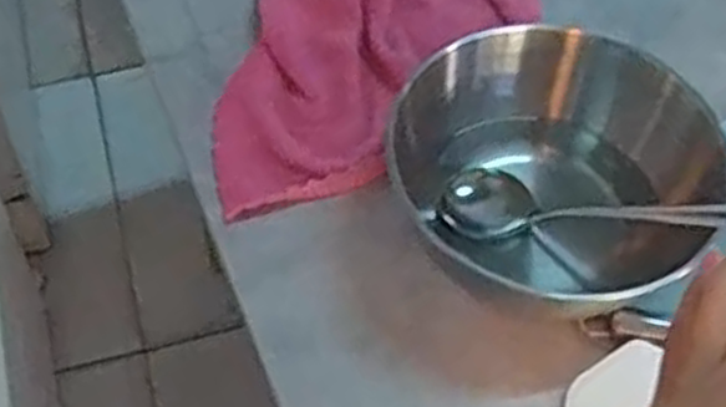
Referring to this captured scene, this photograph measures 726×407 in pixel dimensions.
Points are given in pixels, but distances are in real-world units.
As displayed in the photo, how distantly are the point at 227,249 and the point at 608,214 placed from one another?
0.196 meters

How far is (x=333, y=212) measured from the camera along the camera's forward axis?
52.1 cm

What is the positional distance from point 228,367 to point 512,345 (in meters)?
0.547

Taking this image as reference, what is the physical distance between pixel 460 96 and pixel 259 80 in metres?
0.125

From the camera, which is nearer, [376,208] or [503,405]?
[503,405]

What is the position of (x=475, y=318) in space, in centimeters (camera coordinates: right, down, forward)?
(5.6, 5.8, 48.6)

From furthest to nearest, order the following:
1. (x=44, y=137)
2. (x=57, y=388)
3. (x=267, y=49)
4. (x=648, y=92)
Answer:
(x=44, y=137)
(x=57, y=388)
(x=267, y=49)
(x=648, y=92)

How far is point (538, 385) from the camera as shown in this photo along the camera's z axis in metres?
0.470

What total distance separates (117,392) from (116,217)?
218mm

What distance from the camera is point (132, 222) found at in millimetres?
1071

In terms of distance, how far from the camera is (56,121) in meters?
1.181

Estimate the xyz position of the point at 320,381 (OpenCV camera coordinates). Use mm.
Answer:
(-21, 87, 471)

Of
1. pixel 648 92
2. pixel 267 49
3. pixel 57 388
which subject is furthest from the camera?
pixel 57 388

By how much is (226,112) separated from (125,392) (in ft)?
1.615

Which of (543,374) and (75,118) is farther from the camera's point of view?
(75,118)

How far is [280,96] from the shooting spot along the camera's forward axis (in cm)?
56.9

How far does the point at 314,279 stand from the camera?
49.9cm

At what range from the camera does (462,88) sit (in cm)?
51.5

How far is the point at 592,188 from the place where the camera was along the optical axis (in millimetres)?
478

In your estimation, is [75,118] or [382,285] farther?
[75,118]

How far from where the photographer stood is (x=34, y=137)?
1159 mm

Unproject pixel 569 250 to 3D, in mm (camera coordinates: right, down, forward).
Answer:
(106, 24, 499)

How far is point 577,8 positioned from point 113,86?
0.740m
